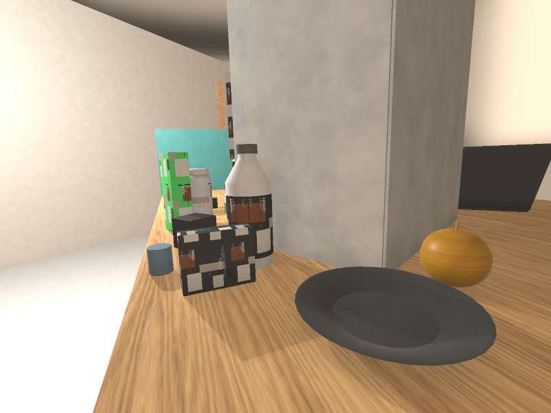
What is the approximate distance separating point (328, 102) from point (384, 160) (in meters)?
0.109

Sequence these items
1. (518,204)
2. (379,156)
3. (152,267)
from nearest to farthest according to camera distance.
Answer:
(379,156) < (152,267) < (518,204)

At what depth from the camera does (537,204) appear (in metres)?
0.815

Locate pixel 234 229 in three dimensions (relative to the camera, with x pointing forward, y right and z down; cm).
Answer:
(32.4, -4.9, 2.8)

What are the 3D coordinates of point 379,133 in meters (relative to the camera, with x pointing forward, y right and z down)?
(0.320, 0.122, -0.086)

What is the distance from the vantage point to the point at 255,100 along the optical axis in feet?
1.479

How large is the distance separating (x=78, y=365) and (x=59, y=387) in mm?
120

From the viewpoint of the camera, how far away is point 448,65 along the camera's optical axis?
0.466 m

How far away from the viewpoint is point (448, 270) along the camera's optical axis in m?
0.295

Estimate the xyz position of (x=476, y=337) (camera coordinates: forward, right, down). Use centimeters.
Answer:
(20.4, 15.1, 9.8)

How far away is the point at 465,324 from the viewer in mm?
225

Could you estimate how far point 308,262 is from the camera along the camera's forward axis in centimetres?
40.5

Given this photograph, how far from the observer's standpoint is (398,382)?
18.4 cm

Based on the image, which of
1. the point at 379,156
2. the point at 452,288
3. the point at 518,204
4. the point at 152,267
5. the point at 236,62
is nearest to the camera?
the point at 452,288

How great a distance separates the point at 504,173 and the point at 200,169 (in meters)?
0.741

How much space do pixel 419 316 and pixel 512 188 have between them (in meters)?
0.655

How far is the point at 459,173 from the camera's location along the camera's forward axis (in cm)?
61.9

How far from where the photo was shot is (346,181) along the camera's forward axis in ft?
1.172

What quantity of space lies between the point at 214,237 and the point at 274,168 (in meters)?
0.176

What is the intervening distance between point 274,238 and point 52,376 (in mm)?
1339

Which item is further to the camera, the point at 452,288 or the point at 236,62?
the point at 236,62

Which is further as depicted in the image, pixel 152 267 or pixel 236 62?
pixel 236 62
